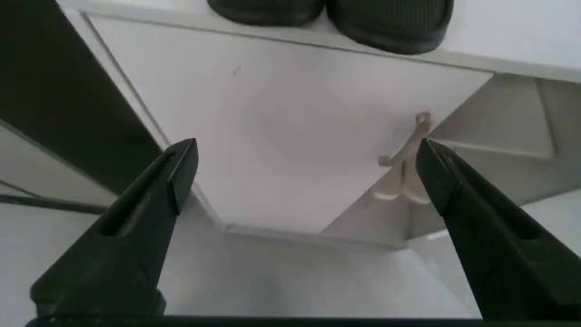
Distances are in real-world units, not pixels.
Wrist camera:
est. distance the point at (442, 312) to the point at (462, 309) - 50 millimetres
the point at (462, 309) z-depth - 737 millimetres
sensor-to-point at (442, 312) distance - 740 millimetres
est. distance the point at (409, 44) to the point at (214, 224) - 691 millimetres
